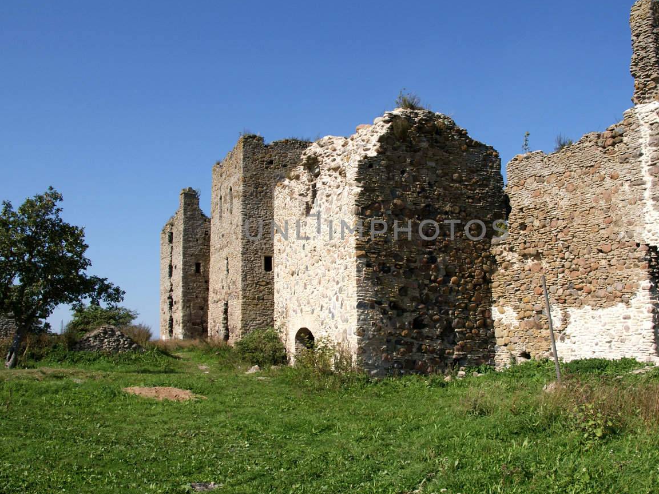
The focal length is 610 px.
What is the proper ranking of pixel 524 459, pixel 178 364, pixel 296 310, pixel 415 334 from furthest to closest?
pixel 178 364 → pixel 296 310 → pixel 415 334 → pixel 524 459

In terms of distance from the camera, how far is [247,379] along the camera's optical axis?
43.8 feet

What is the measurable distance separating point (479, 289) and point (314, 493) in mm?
7695

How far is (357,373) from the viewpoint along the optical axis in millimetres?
11419

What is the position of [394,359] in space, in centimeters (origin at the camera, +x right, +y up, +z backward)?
(128, -219, -1189)

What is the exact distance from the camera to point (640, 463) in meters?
5.82

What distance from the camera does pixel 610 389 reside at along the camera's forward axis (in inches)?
308

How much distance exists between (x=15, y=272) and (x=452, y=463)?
14.3 m

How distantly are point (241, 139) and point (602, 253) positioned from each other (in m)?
14.4

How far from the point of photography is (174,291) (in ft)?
94.6

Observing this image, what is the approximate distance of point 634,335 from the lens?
394 inches

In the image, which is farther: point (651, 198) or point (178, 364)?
point (178, 364)

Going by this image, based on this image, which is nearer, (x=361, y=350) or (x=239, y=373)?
(x=361, y=350)

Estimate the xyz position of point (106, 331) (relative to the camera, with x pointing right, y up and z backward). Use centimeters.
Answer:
(-676, -258, -1924)

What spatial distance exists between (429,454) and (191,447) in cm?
298

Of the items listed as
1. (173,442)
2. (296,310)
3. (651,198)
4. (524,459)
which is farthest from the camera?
(296,310)

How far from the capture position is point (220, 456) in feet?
24.4

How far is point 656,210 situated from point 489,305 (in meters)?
4.10

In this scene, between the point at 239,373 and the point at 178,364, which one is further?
the point at 178,364

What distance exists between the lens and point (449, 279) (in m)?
12.7

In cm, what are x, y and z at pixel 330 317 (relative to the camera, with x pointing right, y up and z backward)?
(4, -145, -1271)

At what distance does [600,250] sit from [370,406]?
505 cm

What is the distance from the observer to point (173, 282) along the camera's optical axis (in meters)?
29.1
